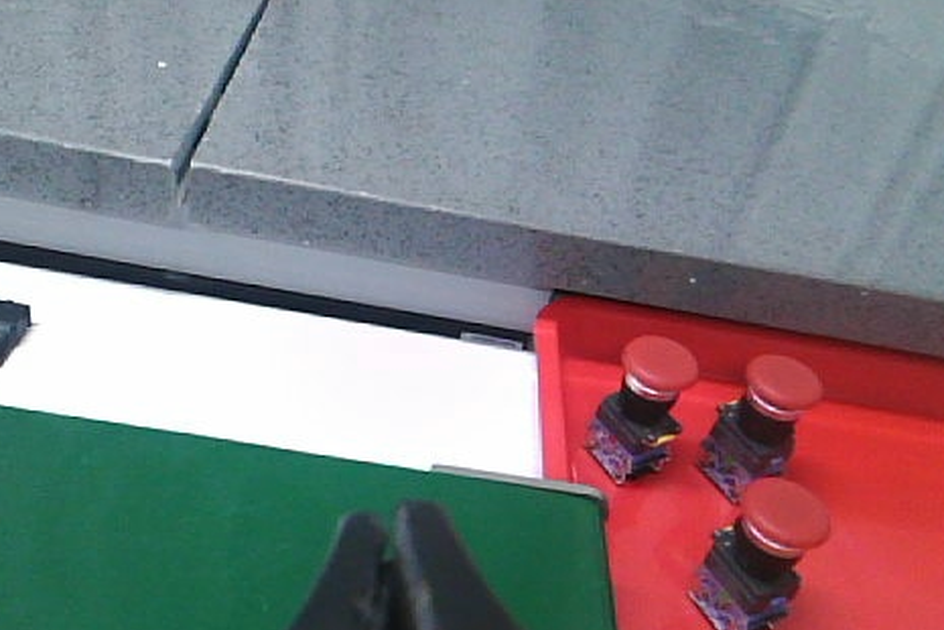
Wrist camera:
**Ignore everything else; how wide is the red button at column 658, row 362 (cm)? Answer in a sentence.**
A grasp on the red button at column 658, row 362 requires a jaw opening of about 3.6 cm.

